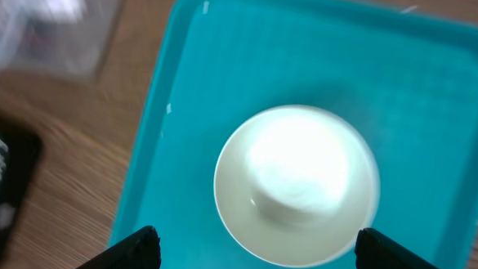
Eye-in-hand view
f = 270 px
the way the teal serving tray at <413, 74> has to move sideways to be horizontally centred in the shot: left.
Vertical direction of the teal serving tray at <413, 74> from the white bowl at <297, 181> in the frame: up
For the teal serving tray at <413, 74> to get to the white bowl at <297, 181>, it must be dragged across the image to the left.
